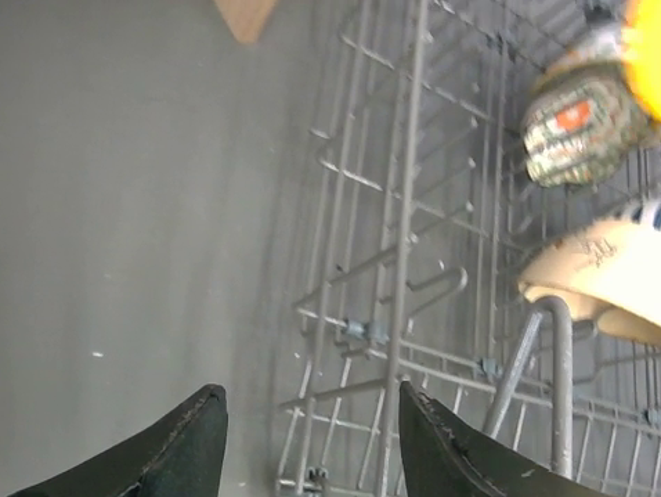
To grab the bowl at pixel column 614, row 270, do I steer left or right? right
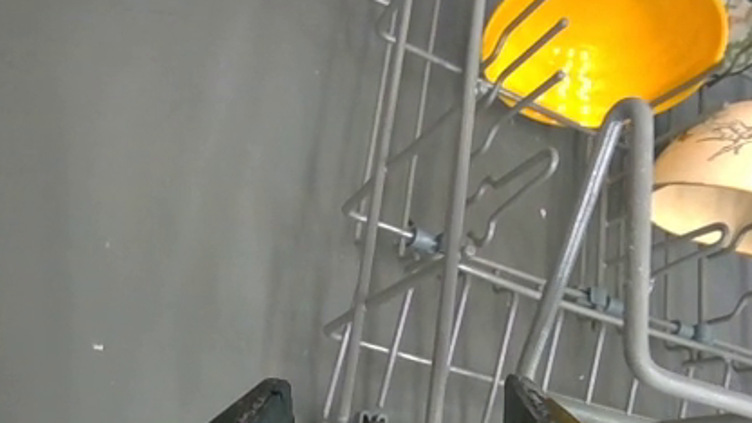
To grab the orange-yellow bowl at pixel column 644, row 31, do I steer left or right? right
